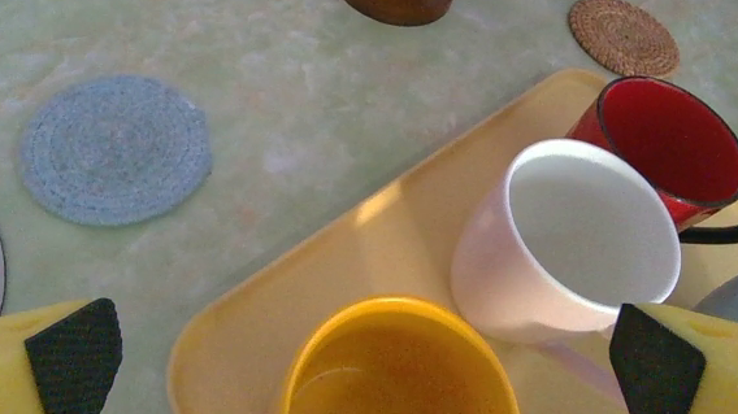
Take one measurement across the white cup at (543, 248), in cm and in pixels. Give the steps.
True size ≈ 11.2 cm
Opposite edges: (452, 292), (656, 195)
Size in pixels = √((656 - 452)² + (292 - 195)²) = 226 px
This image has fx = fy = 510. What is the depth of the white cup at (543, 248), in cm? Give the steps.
Depth = focal length × true size / size in pixels = 510 × 11.2 / 226 = 25.3 cm
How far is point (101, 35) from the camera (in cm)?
35.6
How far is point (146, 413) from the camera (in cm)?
23.3
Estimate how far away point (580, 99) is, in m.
0.41
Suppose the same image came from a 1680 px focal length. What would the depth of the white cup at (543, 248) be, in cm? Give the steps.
Depth = focal length × true size / size in pixels = 1680 × 11.2 / 226 = 83.3 cm
